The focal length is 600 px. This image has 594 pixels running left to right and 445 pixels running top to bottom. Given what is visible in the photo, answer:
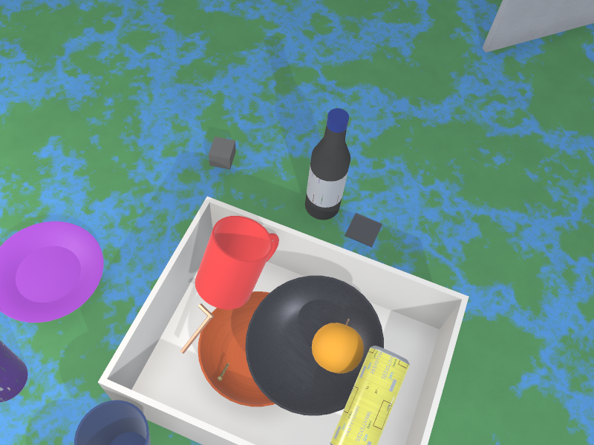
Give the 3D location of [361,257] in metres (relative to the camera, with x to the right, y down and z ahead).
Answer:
(0.092, 0.050, 0.853)

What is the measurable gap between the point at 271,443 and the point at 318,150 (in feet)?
1.388

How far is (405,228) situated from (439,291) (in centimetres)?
20.6

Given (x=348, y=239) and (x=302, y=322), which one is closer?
(x=302, y=322)

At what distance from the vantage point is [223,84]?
116.4 cm

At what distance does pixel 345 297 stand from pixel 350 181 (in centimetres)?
28.9

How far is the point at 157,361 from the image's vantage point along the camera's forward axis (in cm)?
87.8

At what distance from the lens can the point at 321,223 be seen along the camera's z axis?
3.338 feet

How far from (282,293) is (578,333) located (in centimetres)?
47.6

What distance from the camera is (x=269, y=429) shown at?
0.839 metres

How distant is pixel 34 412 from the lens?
2.737 ft

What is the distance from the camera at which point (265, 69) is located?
119.0cm

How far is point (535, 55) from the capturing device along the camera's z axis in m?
1.258

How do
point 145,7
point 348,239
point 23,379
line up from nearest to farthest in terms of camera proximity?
point 23,379 → point 348,239 → point 145,7

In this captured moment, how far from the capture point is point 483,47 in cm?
124.9

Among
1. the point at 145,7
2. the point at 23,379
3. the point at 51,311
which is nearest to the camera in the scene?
the point at 23,379

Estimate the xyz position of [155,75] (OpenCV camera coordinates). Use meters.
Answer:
(-0.273, -0.285, 1.165)

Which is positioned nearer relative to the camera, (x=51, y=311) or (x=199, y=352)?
(x=199, y=352)

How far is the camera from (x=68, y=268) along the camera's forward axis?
943 millimetres

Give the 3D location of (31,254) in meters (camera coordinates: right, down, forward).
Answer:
(-0.419, 0.050, 0.952)

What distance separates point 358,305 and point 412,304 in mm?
111

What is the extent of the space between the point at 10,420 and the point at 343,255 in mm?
512
